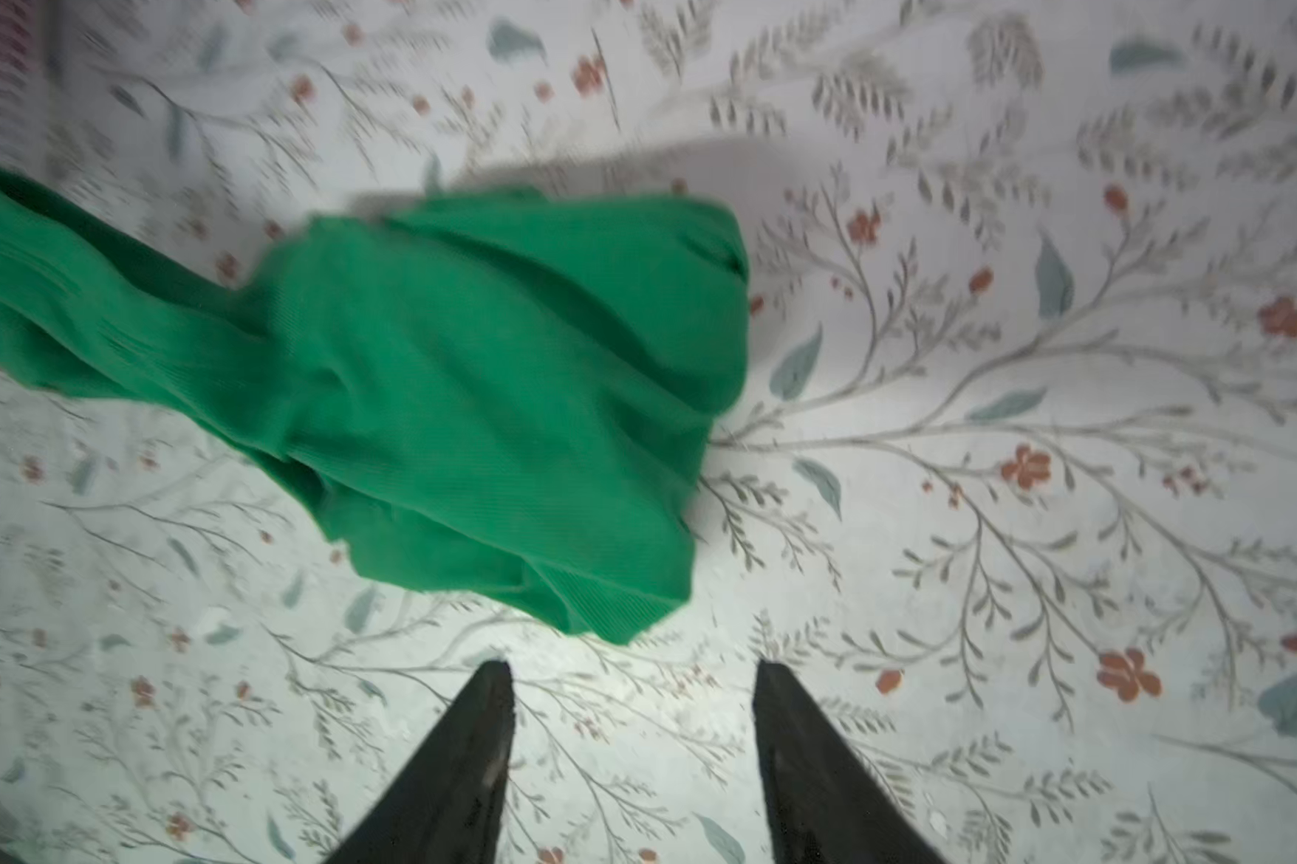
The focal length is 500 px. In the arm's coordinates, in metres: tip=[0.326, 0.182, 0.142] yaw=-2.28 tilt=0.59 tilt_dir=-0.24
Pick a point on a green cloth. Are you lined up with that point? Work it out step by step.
Green cloth: pixel (473, 370)
Where the gripper would land: (714, 545)
Error right in the image ≈ -0.081 m
Error up in the image ≈ 0.068 m
Image right, in the arm's axes = (cos(yaw), sin(yaw)) = (cos(-2.28), sin(-2.28)) = (-0.651, -0.759)
Image up, in the arm's axes = (-sin(yaw), cos(yaw)) = (0.759, -0.651)
Move = error right × image right + error up × image up = -0.081 × (-0.651, -0.759) + 0.068 × (0.759, -0.651) = (0.104, 0.017) m
Goal = tip + move = (0.326, 0.182) + (0.104, 0.017) = (0.430, 0.199) m
Distance to move = √(0.104² + 0.017²) = 0.105 m
Lined up (within 0.02 m)? 0.105 ≥ 0.02, so no
